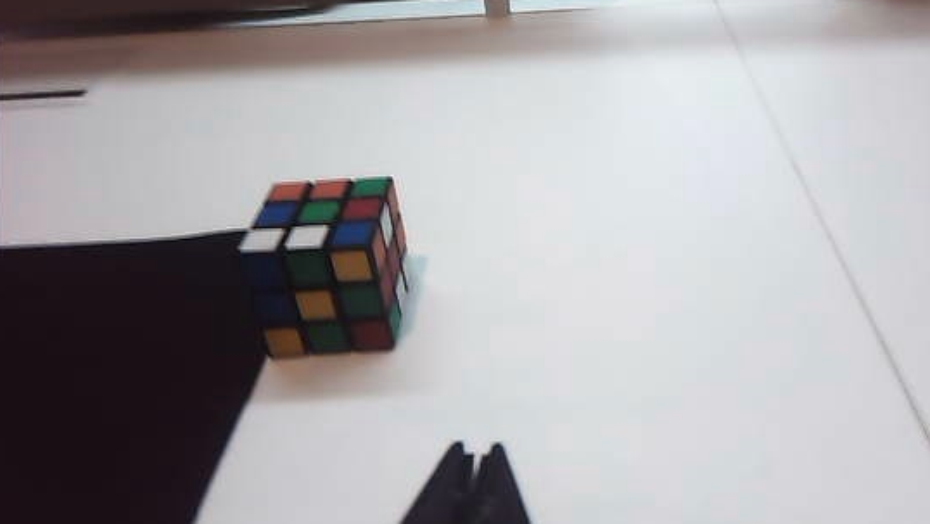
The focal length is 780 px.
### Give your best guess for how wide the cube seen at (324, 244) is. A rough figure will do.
Roughly 7 centimeters.

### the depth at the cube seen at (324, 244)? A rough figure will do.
Roughly 32 centimeters.

